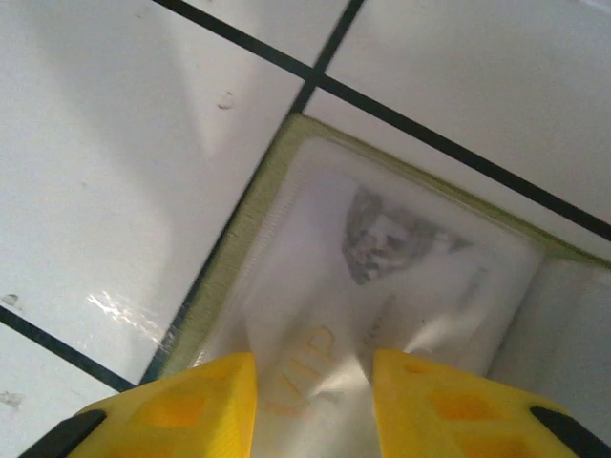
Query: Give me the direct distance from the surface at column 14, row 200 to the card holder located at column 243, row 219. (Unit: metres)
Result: 0.066 m.
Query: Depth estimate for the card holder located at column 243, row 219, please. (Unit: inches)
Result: 3.9 in.
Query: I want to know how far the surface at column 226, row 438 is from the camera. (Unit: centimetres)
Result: 6.9 cm.
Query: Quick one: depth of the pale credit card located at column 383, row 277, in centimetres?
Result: 9.5 cm.
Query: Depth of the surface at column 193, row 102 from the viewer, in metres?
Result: 0.104 m.
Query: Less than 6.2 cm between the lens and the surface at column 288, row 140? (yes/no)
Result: No.
